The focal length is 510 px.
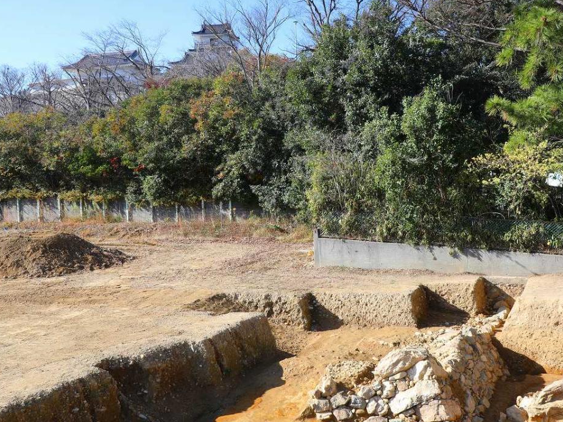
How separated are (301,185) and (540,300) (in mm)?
9483

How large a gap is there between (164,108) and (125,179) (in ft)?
11.4

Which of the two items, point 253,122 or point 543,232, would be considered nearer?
point 543,232

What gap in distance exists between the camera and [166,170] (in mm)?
20266

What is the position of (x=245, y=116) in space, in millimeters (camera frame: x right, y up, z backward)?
(-1304, 3449, -18758)

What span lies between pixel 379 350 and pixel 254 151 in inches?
441

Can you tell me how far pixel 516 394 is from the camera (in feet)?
23.1

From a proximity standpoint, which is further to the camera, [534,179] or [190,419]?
[534,179]

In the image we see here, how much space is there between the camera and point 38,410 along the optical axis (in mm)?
5230

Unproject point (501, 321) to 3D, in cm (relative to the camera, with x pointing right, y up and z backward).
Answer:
(407, -205, -926)

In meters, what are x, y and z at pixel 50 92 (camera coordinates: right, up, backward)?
(-14.43, 7.41, -33.10)

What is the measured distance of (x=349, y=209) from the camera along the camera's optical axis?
13.3 m

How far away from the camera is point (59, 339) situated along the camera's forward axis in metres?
7.55

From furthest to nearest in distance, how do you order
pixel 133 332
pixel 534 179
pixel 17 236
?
pixel 17 236
pixel 534 179
pixel 133 332

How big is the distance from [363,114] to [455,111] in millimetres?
3583

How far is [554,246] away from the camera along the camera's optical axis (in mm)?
10922

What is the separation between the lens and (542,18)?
6543mm

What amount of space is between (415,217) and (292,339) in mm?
4769

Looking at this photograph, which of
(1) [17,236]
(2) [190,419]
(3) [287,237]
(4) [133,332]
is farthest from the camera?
(3) [287,237]

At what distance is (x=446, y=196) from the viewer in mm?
12166

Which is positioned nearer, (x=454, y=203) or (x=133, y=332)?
(x=133, y=332)

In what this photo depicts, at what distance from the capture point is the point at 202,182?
1995 centimetres

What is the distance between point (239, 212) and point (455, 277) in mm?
9777
